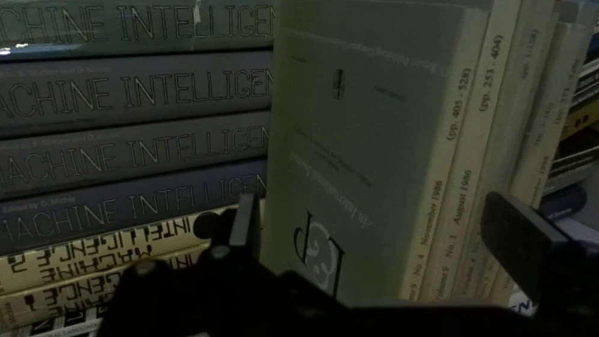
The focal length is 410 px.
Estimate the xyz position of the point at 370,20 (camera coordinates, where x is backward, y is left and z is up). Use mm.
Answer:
(-178, -31, 65)

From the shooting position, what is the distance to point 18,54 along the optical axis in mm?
219

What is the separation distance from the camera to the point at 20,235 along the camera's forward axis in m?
0.263

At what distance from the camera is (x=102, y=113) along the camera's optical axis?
24.9cm

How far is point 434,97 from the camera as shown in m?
0.146

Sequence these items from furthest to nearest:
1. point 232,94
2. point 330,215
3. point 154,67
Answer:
point 232,94
point 154,67
point 330,215

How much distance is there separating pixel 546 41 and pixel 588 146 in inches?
16.39

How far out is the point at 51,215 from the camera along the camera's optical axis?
265 millimetres

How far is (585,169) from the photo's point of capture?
0.500 metres

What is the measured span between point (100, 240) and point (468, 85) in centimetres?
25.7

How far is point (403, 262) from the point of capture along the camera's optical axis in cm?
16.7

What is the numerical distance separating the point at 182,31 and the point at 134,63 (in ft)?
0.114

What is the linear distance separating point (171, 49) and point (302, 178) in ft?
0.374

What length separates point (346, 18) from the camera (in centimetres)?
19.5

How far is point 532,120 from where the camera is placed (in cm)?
15.8

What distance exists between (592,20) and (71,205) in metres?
0.294

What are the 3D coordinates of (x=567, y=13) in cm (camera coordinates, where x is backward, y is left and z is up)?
(-15.3, -9.9, 5.8)

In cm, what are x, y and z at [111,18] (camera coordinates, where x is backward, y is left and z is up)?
(-23.0, 10.7, 8.6)

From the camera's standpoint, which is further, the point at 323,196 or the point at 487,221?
the point at 323,196

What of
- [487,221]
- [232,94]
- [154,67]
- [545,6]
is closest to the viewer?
[545,6]

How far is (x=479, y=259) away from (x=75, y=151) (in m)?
0.236

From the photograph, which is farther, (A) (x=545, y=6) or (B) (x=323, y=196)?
(B) (x=323, y=196)
